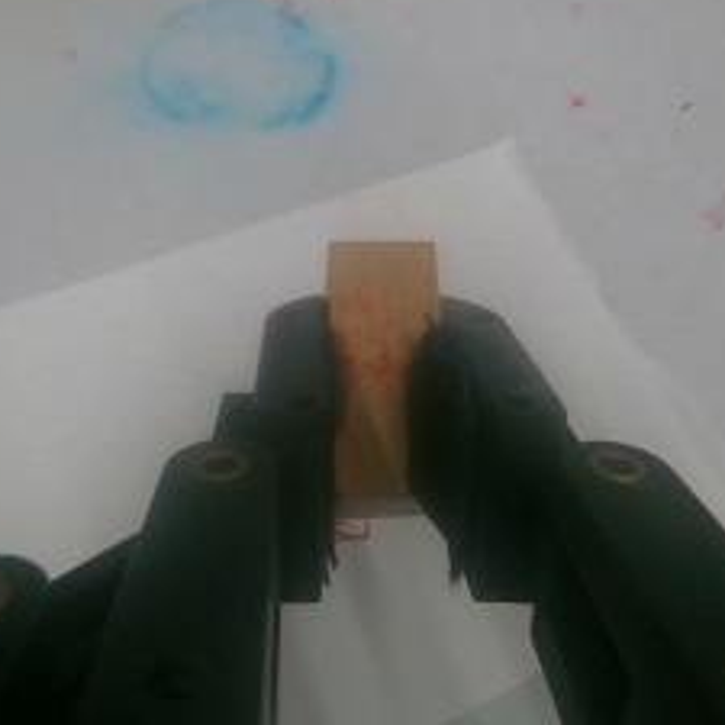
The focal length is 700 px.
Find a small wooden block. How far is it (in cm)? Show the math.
Location: (381, 272)
Edge pixels: (383, 243), (383, 513)
Apparent size = 513 - 243 = 270 px
True size: about 3.7 cm
Distance = focal length * true size / apparent size = 700 * 3.7 / 270 = 9.6 cm
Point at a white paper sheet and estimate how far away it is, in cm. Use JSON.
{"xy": [30, 410], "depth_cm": 13.4}
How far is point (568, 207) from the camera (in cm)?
16.1
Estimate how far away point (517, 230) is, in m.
0.157
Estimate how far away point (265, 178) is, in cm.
15.9
